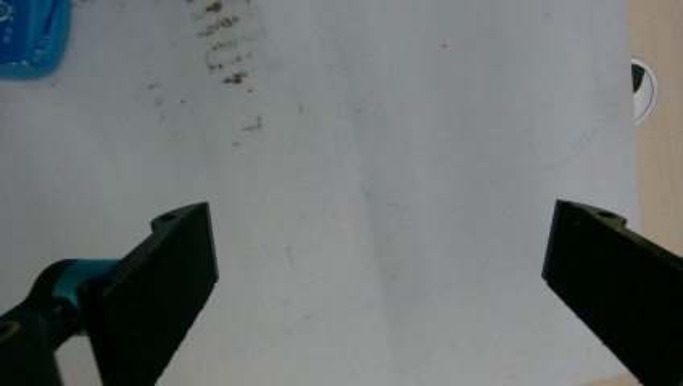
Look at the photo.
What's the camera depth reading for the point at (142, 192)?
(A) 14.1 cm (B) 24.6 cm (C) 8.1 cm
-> B
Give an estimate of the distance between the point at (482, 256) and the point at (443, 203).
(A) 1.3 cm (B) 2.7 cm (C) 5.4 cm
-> C
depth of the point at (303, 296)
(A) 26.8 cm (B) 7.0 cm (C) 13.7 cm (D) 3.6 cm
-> A
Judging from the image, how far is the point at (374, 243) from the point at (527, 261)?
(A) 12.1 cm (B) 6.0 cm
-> A
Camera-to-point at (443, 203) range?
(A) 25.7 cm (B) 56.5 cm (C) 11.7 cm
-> A
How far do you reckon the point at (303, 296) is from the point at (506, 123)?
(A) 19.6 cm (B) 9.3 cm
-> A
